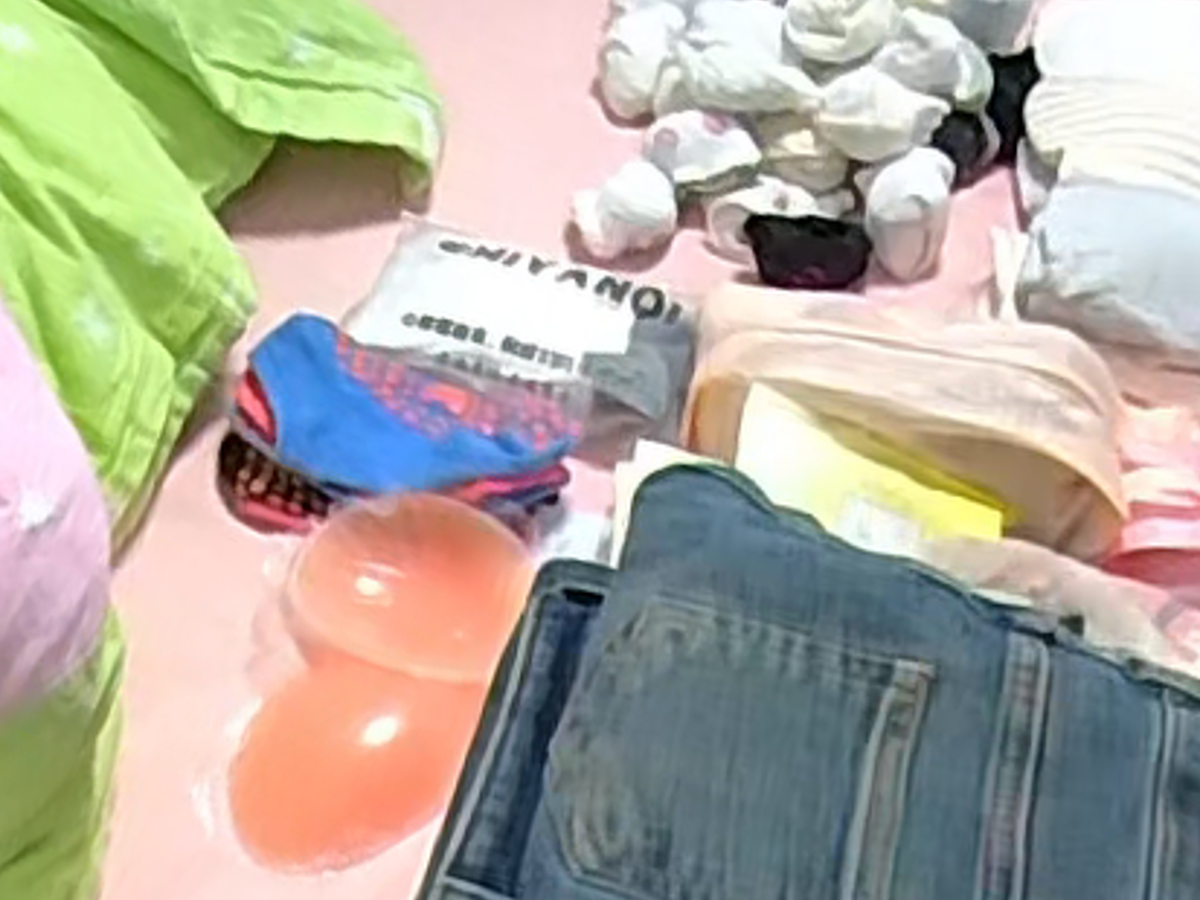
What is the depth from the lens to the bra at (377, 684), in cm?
79.0
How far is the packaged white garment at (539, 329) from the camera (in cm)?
92.8
